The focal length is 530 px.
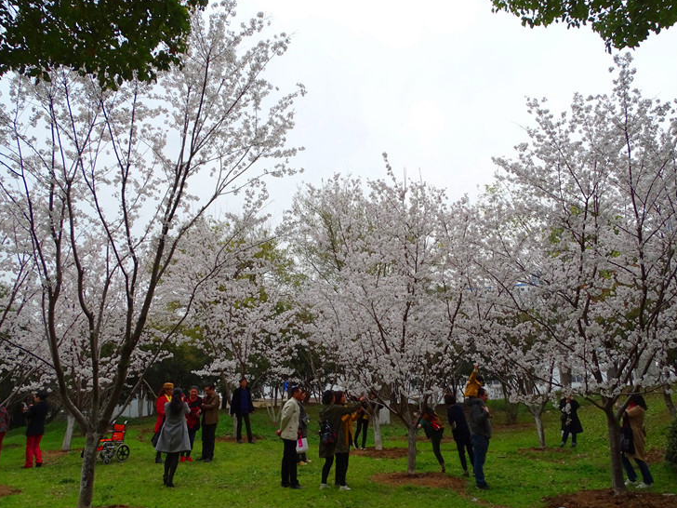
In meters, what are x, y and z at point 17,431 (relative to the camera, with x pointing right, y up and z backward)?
(-13.70, -7.56, -22.57)

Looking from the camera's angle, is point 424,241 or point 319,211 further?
point 319,211

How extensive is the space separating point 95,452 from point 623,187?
22.7 feet

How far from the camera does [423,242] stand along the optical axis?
8984 millimetres

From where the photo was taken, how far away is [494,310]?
8.87 metres

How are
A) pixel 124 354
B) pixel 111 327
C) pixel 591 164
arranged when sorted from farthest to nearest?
pixel 111 327, pixel 591 164, pixel 124 354

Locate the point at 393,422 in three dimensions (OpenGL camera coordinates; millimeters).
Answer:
(2119, -6463, -19976)

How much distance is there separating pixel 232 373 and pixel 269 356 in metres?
1.64

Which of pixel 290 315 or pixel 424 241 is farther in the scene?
pixel 290 315

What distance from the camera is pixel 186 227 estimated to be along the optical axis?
19.8 ft

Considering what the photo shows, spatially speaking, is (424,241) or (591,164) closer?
(591,164)

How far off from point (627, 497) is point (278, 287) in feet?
44.7

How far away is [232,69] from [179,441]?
5129mm

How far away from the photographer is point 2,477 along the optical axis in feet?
28.6

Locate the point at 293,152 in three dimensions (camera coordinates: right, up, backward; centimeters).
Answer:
(-58, 130, -676)

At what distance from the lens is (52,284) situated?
5.64m

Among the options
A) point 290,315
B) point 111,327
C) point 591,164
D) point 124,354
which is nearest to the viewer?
point 124,354

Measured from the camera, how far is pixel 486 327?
759cm

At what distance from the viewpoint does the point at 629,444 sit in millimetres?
7075

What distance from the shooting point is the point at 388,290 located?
875 centimetres

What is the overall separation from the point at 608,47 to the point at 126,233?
602cm

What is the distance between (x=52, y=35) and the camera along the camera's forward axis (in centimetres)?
453

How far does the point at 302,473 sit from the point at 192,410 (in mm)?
2578
